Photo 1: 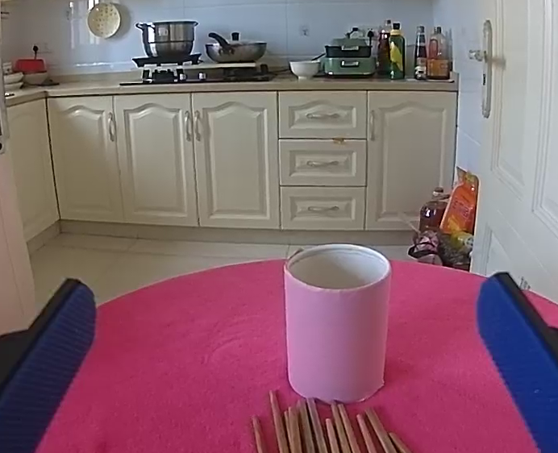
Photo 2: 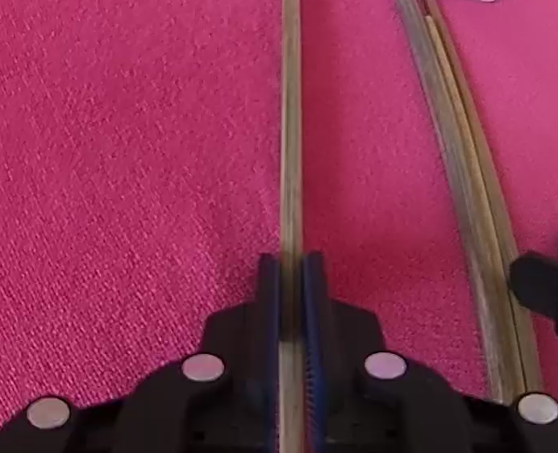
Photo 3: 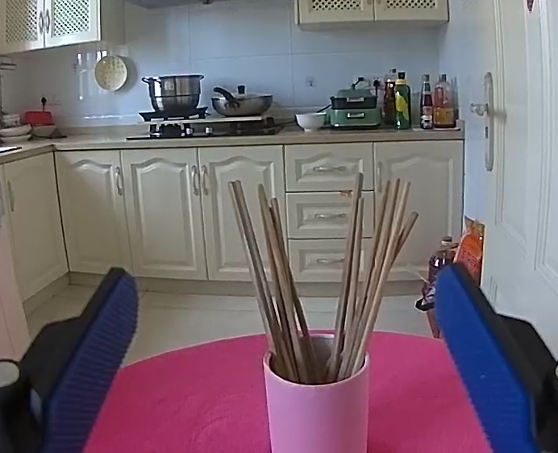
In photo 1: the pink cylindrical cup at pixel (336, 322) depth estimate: 0.35 metres
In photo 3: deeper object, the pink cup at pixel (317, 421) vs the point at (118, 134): The point at (118, 134)
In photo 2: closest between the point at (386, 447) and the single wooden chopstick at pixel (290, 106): The point at (386, 447)
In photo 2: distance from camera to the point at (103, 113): 0.13 metres
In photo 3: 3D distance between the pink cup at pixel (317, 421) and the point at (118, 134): 2.45 metres
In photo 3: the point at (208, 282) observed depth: 2.49 metres
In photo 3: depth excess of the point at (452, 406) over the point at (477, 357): 0.36 metres
